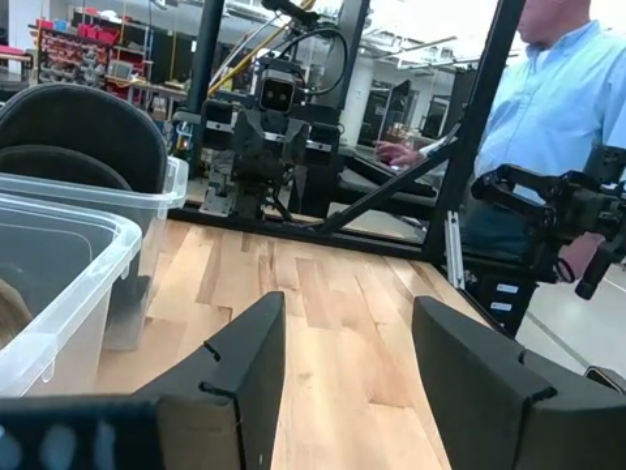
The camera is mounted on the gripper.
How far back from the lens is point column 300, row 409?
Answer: 33.9 centimetres
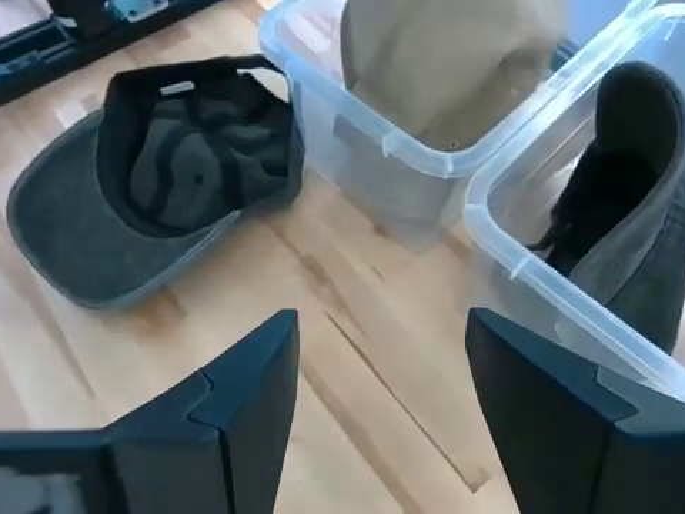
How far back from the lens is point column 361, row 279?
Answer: 39.1 centimetres
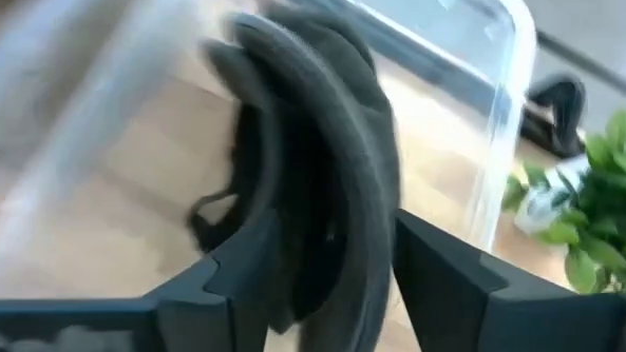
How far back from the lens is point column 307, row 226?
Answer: 12.8 centimetres
